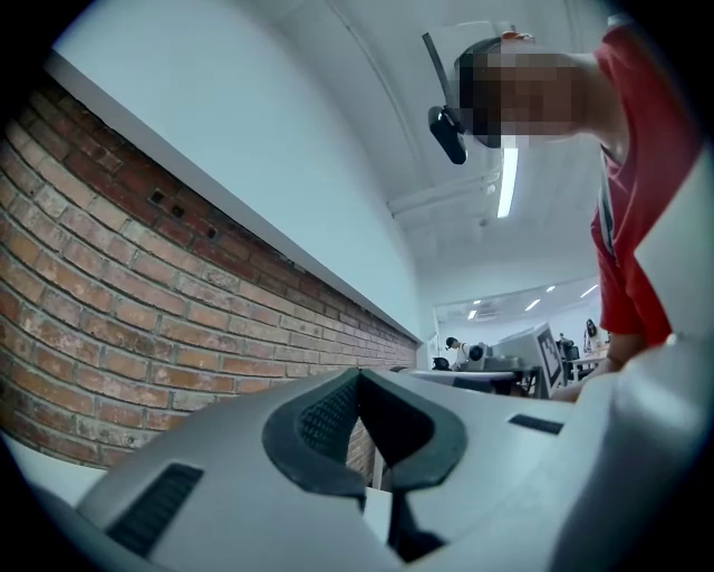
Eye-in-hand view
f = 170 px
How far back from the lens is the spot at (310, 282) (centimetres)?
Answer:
Along the camera's viewing axis, the spot at (310, 282) is 78.2 centimetres out.
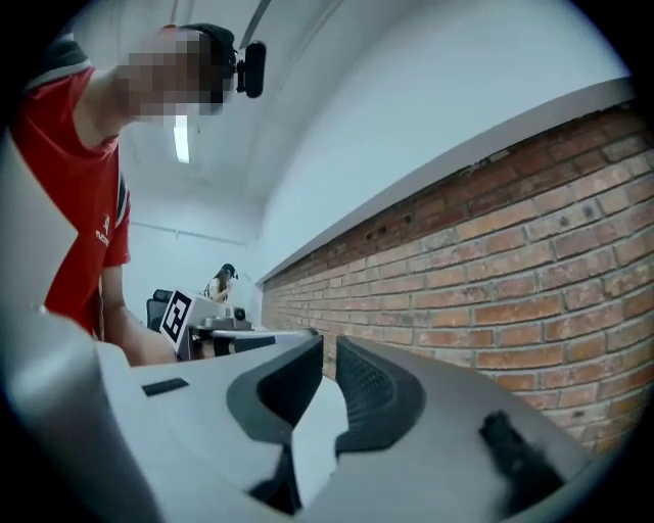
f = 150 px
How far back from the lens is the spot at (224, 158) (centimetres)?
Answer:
Along the camera's viewing axis, the spot at (224, 158) is 189.7 centimetres out.
